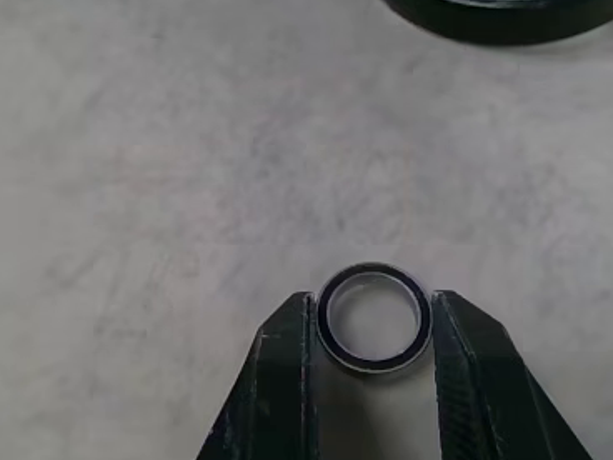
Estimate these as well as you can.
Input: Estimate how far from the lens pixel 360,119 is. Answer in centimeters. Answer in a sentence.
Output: In this image, the depth of pixel 360,119 is roughly 13.8 cm.
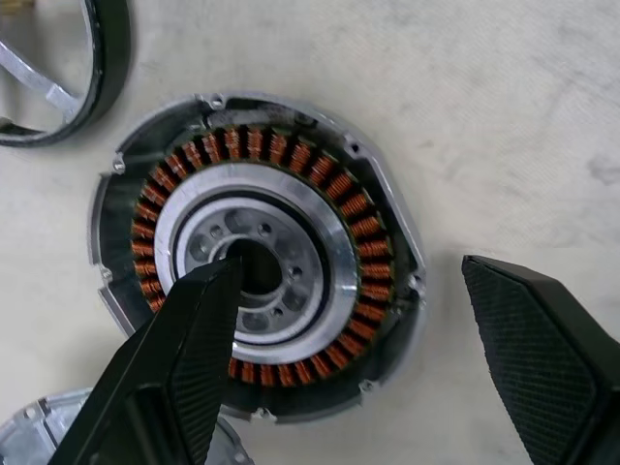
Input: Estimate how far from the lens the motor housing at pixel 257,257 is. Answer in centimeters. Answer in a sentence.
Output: In this image, the depth of the motor housing at pixel 257,257 is roughly 10.8 cm.
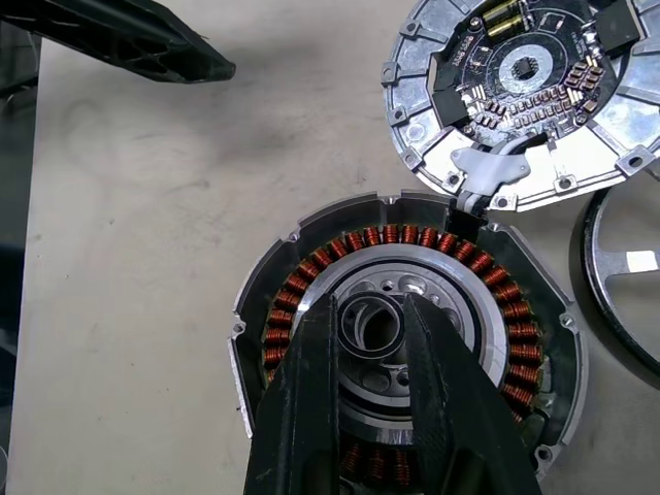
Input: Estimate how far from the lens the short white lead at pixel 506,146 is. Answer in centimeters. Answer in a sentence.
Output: In this image, the depth of the short white lead at pixel 506,146 is roughly 11.6 cm.
